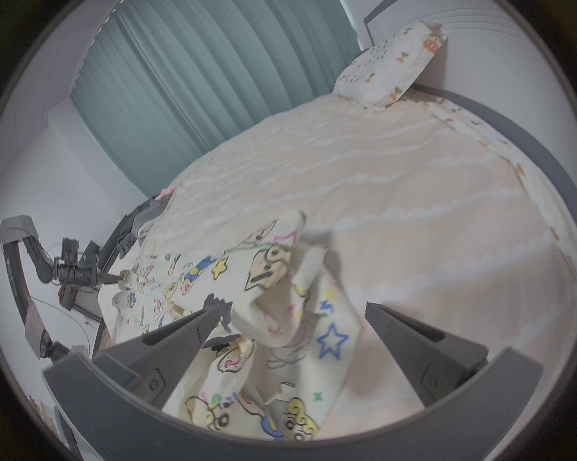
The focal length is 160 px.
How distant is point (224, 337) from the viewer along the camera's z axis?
91 millimetres

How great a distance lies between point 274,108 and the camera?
3.801 ft

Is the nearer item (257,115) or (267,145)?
(267,145)

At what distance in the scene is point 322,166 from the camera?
252 millimetres

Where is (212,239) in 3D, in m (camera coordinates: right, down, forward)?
(-0.135, 0.015, 0.262)

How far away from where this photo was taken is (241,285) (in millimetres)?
107

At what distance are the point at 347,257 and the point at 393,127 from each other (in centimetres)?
31.3

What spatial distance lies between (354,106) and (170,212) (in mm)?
796

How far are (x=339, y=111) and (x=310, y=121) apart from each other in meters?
0.107

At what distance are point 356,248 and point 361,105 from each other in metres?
0.512

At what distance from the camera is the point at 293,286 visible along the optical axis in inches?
4.19

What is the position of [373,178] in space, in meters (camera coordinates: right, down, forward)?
(0.114, -0.071, 0.185)

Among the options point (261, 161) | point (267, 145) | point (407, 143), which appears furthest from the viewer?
point (267, 145)

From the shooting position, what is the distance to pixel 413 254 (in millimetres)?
112

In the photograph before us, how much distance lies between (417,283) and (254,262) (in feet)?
0.426

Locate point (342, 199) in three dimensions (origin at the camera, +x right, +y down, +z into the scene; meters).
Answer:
(0.067, -0.039, 0.186)

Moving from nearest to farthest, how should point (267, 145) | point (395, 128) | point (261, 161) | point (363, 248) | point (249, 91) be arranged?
1. point (363, 248)
2. point (395, 128)
3. point (261, 161)
4. point (267, 145)
5. point (249, 91)

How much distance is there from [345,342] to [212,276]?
0.131 m

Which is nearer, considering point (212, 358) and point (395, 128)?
point (212, 358)

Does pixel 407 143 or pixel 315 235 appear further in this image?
pixel 407 143

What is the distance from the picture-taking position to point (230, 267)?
0.131 metres

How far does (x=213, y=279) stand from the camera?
0.138 meters

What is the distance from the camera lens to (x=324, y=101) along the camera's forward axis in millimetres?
682
